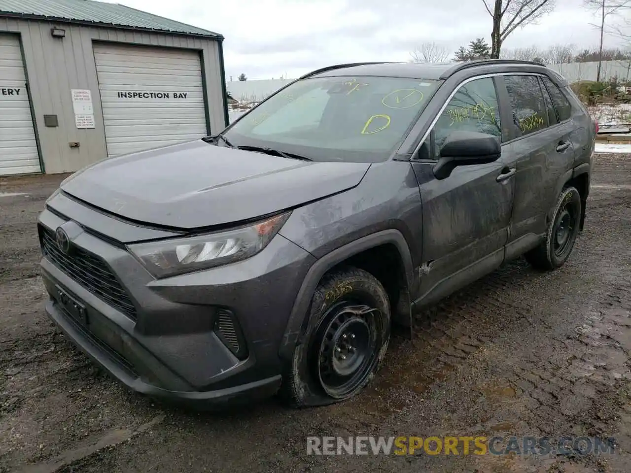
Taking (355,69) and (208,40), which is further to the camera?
(208,40)

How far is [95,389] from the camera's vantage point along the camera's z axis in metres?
2.73

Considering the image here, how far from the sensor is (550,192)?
13.5 feet

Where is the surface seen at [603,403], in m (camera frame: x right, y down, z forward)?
(1.59, 0.92, 2.69)

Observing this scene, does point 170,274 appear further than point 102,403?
No

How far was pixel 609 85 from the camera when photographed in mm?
25734

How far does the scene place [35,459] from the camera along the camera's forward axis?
2227 millimetres

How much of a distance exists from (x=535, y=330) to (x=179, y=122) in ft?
42.6

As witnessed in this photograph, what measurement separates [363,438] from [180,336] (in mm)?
1053

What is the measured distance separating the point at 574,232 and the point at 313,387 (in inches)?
141

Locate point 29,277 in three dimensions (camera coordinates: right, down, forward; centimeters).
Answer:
(-259, 37, 443)

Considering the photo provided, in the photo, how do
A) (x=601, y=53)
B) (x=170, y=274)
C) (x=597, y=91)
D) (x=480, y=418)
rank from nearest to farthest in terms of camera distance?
(x=170, y=274) → (x=480, y=418) → (x=597, y=91) → (x=601, y=53)

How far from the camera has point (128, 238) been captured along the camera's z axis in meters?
2.11

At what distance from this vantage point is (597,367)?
306cm

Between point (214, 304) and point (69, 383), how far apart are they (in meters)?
1.35

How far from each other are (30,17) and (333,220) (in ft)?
39.3

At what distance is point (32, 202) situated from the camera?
27.2 ft

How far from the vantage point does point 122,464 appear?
2213 millimetres

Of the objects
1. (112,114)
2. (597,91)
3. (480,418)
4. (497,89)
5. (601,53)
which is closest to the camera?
(480,418)

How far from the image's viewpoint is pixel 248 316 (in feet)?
6.81

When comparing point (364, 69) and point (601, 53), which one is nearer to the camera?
point (364, 69)

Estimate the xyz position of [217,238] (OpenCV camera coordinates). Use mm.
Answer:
(-415, 7, 2074)

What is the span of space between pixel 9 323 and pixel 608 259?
17.8ft
